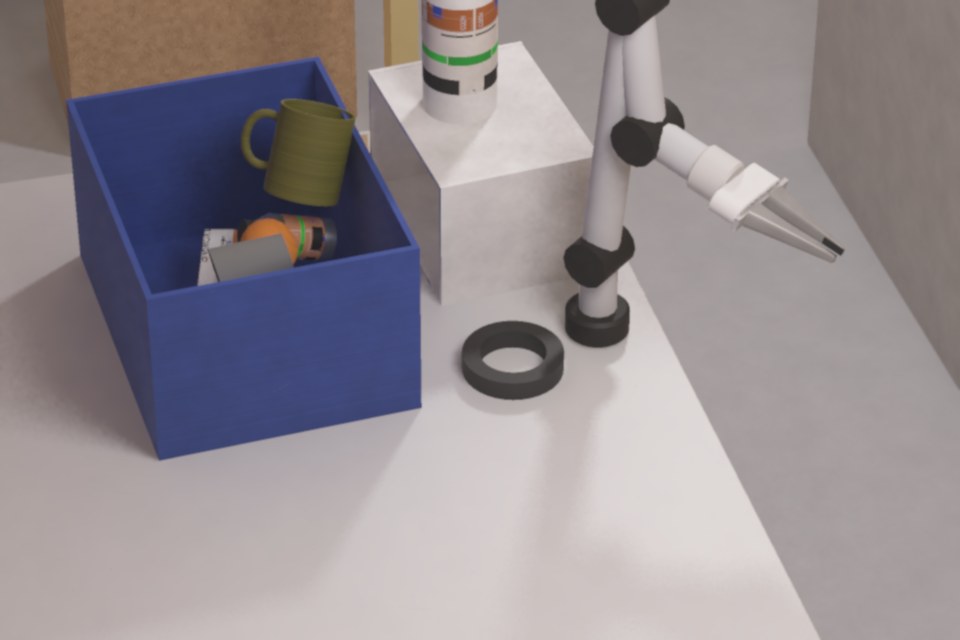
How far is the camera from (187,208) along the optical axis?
12.389 feet

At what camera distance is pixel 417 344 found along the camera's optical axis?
3.492 meters

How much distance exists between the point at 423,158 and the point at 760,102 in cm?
184.7

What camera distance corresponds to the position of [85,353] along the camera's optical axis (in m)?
3.625

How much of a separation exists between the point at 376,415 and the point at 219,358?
21.2cm

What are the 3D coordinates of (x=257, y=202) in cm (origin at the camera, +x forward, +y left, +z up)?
(380.3, 26.6, 14.0)

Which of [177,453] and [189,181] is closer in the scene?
[177,453]

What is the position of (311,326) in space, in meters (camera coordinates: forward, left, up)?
(3.430, 0.181, -0.007)

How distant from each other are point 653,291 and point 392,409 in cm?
149.2

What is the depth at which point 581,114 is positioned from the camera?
17.618 ft

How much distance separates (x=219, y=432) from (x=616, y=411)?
0.442m

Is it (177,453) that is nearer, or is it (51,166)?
(177,453)

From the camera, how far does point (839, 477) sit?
4616mm

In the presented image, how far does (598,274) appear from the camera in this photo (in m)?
3.568

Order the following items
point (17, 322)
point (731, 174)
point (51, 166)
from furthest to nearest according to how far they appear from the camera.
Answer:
point (51, 166), point (17, 322), point (731, 174)

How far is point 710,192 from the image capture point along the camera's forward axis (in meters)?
3.407

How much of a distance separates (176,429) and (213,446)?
0.052m

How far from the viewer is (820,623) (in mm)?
4369

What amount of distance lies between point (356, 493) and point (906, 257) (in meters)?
1.704

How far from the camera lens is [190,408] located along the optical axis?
3.444 m

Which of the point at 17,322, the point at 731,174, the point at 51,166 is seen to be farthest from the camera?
the point at 51,166

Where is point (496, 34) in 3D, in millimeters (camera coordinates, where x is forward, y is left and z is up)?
(3663, -19, 328)

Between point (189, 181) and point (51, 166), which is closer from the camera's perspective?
point (189, 181)
